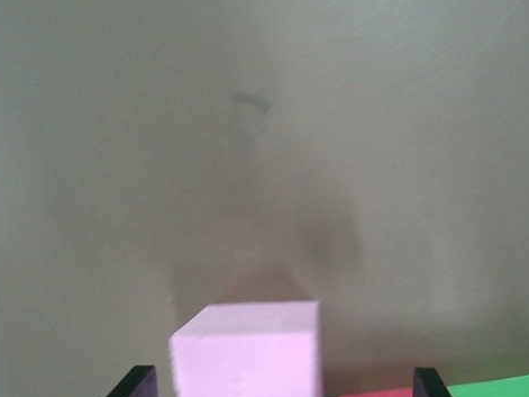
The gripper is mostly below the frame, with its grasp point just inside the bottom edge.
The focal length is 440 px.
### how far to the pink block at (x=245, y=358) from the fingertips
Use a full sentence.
Distance from the claw tips to the pink block at (x=245, y=358) is estimated at 0.03 metres.

